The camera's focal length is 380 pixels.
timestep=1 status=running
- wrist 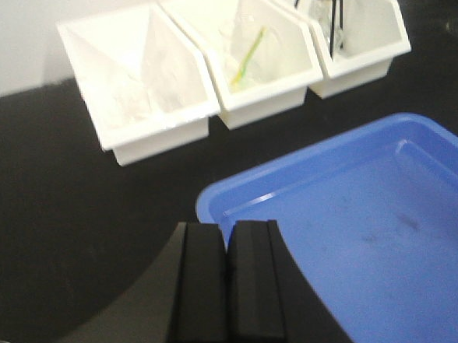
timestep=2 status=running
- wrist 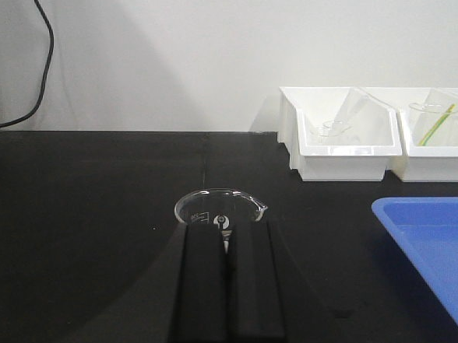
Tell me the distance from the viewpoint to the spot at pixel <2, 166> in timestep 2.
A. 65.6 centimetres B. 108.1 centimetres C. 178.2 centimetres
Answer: A
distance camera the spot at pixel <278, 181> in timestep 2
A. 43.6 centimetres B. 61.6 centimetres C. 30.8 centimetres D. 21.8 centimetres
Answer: B
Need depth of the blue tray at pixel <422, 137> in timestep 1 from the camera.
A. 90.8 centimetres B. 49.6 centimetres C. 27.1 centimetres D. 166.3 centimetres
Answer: B
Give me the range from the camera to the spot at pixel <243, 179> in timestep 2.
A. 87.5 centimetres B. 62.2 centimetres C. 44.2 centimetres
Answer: B
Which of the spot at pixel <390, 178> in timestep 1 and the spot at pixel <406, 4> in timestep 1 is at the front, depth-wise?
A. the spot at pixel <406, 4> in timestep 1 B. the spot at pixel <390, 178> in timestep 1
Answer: B
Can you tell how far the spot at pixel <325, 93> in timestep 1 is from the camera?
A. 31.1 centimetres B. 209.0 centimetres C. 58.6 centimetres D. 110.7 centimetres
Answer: C
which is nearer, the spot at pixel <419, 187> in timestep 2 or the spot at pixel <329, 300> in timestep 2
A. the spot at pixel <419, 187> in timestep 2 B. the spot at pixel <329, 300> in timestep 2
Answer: B
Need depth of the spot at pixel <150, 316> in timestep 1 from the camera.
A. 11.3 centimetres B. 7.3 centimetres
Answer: B
